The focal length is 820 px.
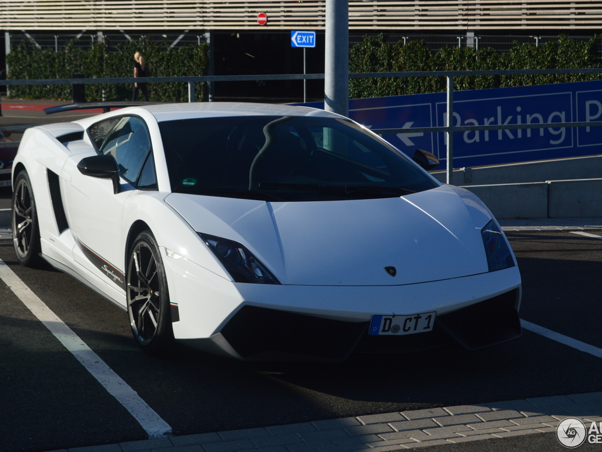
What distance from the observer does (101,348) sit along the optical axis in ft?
14.9

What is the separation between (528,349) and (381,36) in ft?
80.3

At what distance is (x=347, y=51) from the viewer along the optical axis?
752 cm

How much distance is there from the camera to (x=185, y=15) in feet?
107

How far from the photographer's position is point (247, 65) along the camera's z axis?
1457 inches

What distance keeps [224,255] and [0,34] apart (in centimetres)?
4531

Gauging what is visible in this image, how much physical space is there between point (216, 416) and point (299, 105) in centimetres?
564

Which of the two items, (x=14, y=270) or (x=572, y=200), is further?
(x=572, y=200)

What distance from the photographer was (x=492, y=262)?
13.6 ft

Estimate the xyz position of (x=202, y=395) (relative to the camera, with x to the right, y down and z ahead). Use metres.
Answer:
(-0.46, 0.80, 3.84)

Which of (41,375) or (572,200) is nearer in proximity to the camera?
(41,375)

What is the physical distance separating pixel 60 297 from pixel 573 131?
7249 millimetres

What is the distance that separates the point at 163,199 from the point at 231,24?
2875 centimetres

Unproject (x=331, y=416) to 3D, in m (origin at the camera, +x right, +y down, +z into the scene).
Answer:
(0.13, 0.84, 3.62)

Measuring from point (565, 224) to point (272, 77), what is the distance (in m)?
3.45

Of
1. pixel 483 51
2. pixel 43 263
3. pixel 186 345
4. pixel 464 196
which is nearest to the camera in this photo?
pixel 186 345

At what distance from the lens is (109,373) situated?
4130 mm

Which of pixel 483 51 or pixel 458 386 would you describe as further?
pixel 483 51

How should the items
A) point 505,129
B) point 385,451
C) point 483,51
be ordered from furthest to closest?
point 483,51 > point 505,129 > point 385,451

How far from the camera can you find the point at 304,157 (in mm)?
4852

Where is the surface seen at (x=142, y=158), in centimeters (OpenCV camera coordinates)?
(-94, -40, 486)

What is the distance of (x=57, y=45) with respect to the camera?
3586 cm

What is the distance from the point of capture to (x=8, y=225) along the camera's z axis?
814 centimetres
